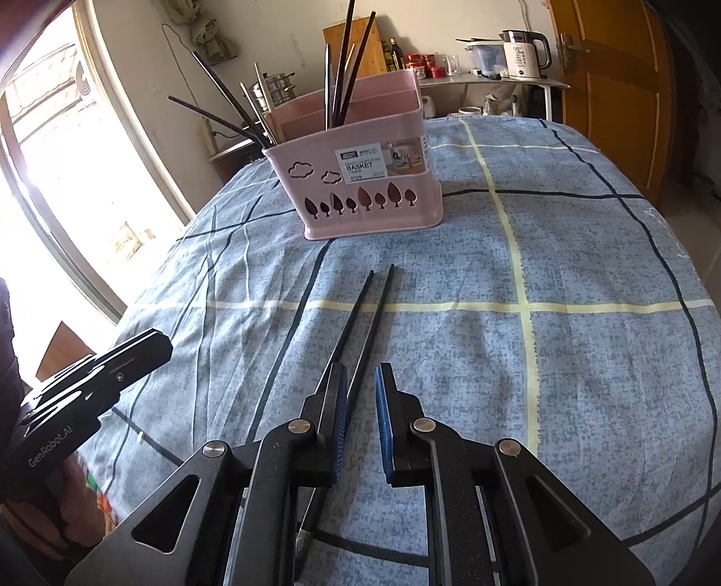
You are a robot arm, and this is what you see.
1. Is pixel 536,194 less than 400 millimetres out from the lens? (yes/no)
yes
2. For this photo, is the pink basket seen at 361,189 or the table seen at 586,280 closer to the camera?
table
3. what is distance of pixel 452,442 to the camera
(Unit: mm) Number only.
70
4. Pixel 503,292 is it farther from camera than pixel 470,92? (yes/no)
no
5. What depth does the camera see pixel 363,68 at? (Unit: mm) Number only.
1103
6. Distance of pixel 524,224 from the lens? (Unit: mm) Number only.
208
